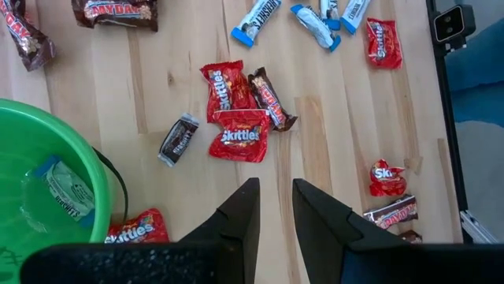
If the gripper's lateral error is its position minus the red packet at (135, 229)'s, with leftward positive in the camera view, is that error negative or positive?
negative

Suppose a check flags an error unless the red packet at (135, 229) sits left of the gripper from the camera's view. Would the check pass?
yes

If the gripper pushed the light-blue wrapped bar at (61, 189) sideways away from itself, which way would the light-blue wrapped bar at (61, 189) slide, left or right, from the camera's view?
left

